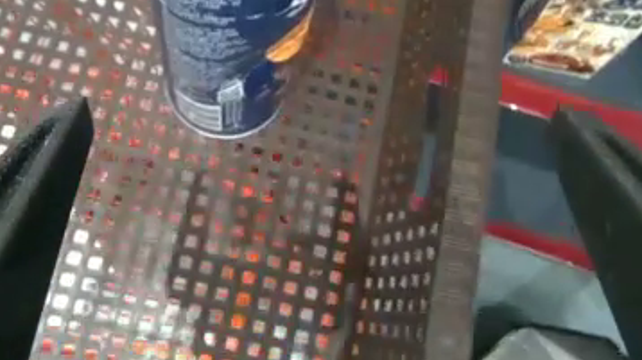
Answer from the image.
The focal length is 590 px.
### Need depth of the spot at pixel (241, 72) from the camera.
25.5 centimeters from the camera.

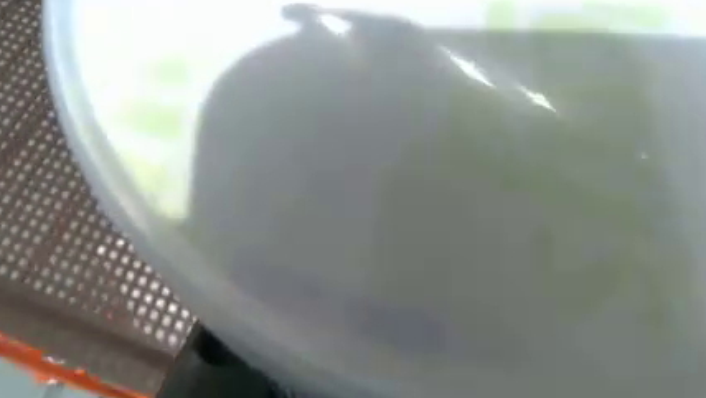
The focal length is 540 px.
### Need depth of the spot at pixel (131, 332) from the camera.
41.3 centimeters from the camera.

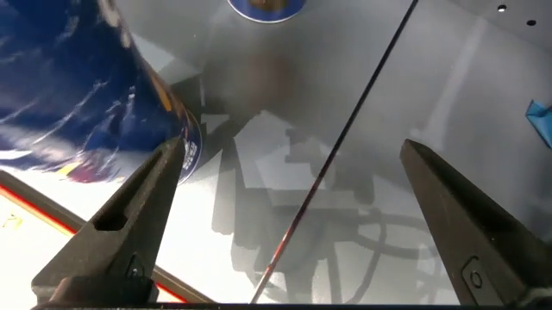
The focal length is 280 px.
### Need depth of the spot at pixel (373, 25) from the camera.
23.9 centimeters from the camera.

